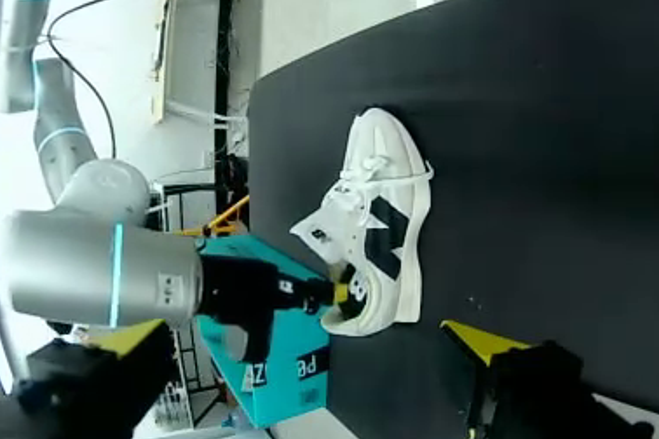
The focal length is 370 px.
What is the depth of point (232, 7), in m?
3.246
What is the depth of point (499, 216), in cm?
34.1
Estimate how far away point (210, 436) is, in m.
2.929
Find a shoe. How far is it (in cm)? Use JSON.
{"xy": [366, 225], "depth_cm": 42.0}
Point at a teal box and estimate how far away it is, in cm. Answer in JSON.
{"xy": [281, 389], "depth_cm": 61.0}
